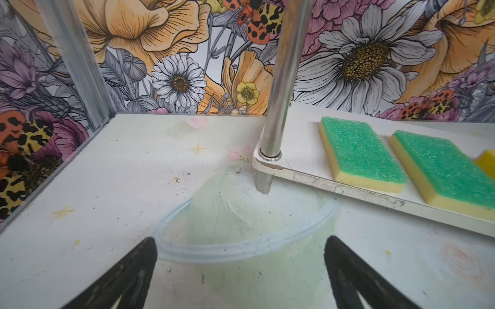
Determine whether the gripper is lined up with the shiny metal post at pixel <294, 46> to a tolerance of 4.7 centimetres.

No.

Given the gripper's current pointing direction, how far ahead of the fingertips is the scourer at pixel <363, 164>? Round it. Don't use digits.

Ten centimetres.

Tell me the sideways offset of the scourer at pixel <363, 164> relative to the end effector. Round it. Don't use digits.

Right: fourteen centimetres.

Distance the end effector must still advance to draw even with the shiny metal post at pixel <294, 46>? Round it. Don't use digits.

Eleven centimetres.

